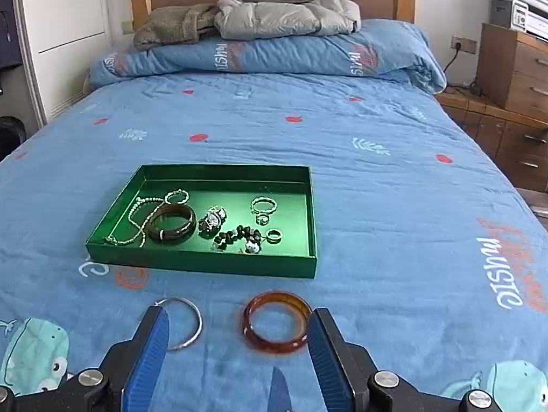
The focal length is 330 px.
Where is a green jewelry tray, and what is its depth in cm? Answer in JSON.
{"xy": [201, 262], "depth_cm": 39.5}
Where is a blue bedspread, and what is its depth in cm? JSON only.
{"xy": [392, 205], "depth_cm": 49.9}
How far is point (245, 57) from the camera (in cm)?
120.3
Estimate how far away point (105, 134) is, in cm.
81.2
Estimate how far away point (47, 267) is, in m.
0.43
